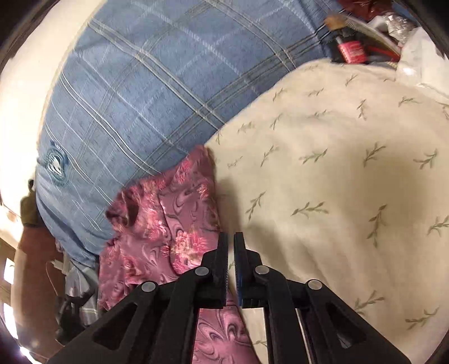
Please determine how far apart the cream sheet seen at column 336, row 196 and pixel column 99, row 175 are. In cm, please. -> The Euclidean distance from the cream sheet seen at column 336, row 196 to pixel column 99, row 175 measures 44.2 centimeters.
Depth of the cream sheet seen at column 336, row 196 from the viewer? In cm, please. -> Relative to the camera, the cream sheet seen at column 336, row 196 sits at a depth of 10.4 centimeters.
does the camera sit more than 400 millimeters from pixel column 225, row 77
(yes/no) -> no
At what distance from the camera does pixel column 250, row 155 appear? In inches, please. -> Looking through the camera, pixel column 250, row 155 is about 7.0 inches away.
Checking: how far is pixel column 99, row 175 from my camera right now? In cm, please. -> Pixel column 99, row 175 lies at roughly 32.6 centimeters from the camera.
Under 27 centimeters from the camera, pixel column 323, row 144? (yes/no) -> yes
